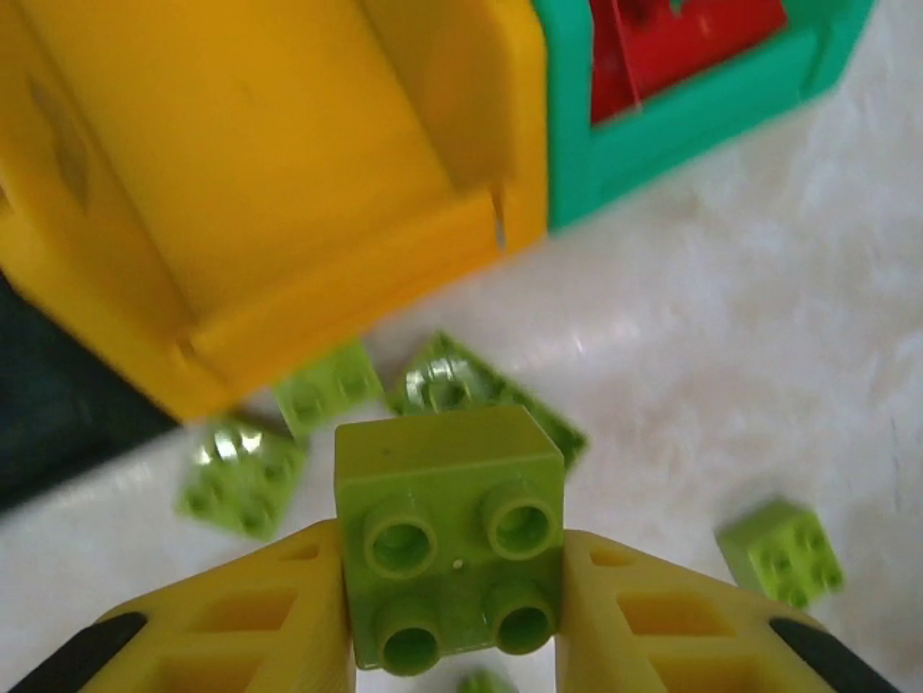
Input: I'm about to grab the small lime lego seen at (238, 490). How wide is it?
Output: Around 3.1cm.
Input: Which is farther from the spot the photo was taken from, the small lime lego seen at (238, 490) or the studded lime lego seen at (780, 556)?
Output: The studded lime lego.
